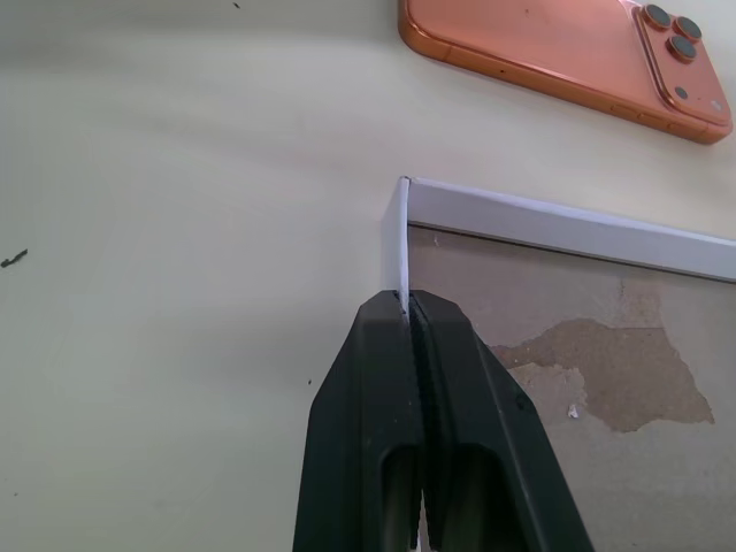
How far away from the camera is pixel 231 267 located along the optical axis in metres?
0.12

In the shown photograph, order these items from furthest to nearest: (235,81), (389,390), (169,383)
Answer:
(235,81) → (169,383) → (389,390)

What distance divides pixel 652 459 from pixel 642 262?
0.198 ft

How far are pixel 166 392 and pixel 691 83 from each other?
25.8 cm

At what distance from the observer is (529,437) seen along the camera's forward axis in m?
0.06

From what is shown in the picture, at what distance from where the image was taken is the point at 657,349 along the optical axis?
0.452 feet

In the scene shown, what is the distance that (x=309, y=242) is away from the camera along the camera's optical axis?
12.5 centimetres

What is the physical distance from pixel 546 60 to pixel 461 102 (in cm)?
4.7

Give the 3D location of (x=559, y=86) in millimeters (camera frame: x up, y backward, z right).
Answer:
(81, -192, 84)

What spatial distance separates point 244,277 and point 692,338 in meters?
0.14

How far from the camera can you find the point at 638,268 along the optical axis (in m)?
0.15

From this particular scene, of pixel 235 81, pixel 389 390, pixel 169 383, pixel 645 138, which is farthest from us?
pixel 645 138

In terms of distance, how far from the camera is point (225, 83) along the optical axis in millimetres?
144

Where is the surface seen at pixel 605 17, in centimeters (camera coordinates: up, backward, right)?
(12.6, -21.9, 11.9)

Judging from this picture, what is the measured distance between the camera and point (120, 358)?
10.1 centimetres

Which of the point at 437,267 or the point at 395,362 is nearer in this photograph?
the point at 395,362

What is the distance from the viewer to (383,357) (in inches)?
2.75

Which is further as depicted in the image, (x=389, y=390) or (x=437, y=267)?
(x=437, y=267)

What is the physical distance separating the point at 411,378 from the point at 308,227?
0.07 m

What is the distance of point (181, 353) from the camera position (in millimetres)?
105

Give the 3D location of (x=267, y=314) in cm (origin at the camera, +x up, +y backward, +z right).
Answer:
(-1.0, -11.4, -2.4)

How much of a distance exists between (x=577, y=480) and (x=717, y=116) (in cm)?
19.5

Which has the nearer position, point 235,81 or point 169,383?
point 169,383
